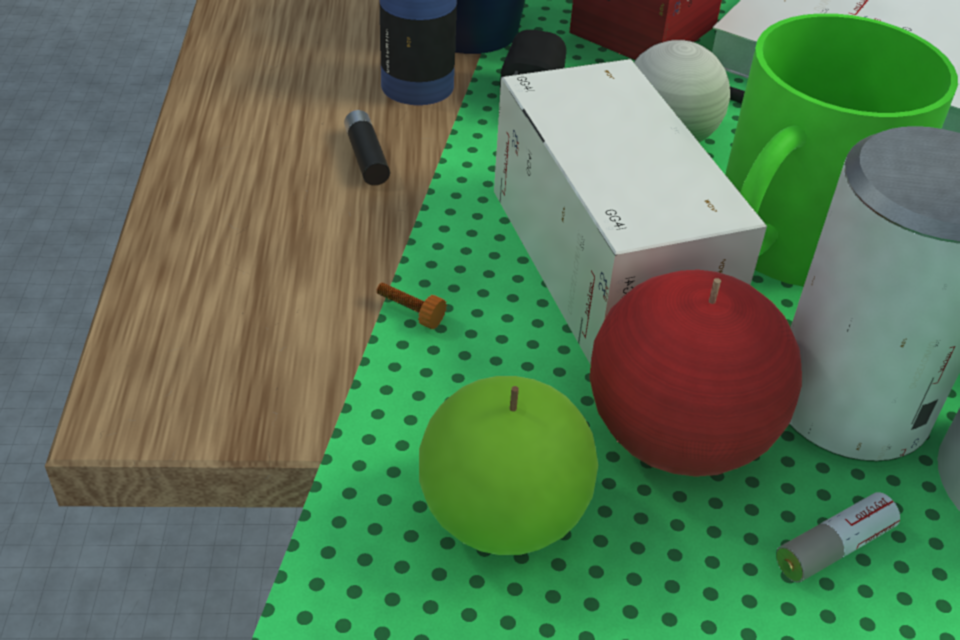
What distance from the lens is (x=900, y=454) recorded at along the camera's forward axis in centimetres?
44.6

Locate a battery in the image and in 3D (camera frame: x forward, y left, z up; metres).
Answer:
(367, 148), at (0.571, 0.058, 0.088)

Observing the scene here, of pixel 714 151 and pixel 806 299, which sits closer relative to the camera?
pixel 806 299

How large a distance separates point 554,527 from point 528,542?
0.01m

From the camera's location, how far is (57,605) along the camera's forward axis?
1.41 meters

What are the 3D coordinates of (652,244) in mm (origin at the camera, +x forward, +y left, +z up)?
(438, -68, 30)

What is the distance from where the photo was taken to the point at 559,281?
0.50 meters

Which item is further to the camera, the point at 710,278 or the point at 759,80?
the point at 759,80

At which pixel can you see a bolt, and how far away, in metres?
(425,308), 0.487 metres

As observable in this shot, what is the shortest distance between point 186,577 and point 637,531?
114.5 centimetres

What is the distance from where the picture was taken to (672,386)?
394mm

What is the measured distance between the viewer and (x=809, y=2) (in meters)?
0.69

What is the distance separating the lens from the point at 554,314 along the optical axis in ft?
1.66

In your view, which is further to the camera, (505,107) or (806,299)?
(505,107)

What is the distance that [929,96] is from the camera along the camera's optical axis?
51.2cm

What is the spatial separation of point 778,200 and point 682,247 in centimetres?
8.7

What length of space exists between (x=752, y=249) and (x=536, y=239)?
0.349 ft

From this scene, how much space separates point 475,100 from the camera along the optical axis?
2.079 ft

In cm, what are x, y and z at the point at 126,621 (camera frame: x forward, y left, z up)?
(139.6, 44.4, -37.9)
